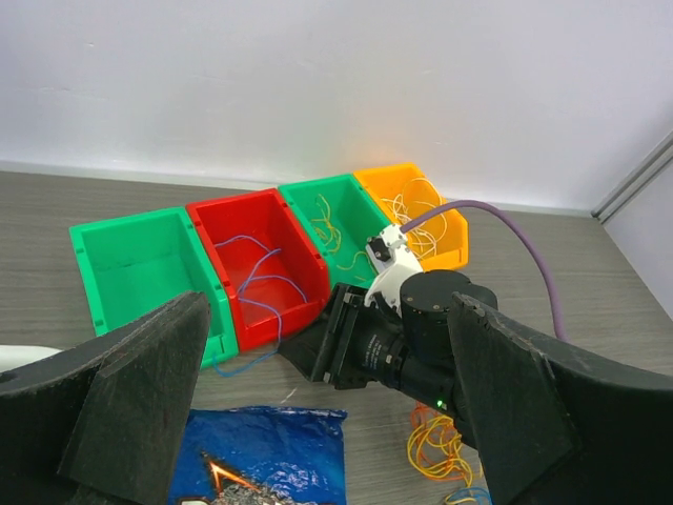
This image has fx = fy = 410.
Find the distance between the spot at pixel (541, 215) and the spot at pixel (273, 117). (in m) 0.546 meters
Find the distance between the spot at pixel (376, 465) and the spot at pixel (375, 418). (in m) 0.049 meters
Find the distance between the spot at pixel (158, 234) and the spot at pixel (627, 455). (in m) 0.494 meters
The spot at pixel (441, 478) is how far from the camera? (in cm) 43.3 centimeters
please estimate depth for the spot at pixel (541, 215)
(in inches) 31.6 inches
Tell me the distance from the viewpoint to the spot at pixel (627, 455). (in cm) 6.1 centimeters
